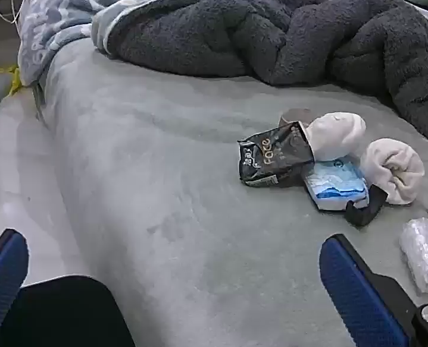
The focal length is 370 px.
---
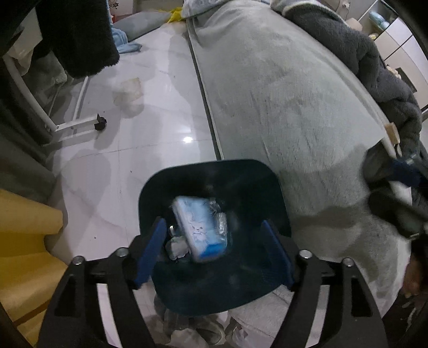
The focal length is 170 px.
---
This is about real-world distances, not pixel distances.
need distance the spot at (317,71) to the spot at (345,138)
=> 11.6 centimetres.
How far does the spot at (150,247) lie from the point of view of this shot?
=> 8.4 centimetres.
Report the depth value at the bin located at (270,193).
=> 27.8 centimetres.
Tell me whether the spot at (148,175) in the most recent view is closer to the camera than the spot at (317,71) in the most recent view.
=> No.
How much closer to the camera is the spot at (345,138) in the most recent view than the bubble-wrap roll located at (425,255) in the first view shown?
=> 10.1 centimetres.
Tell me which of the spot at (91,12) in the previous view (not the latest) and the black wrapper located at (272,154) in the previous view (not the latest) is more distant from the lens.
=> The spot at (91,12) in the previous view (not the latest).
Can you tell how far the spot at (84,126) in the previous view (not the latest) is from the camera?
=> 49.4 centimetres.
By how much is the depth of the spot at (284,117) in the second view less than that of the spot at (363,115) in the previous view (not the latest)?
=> 27.9 centimetres.
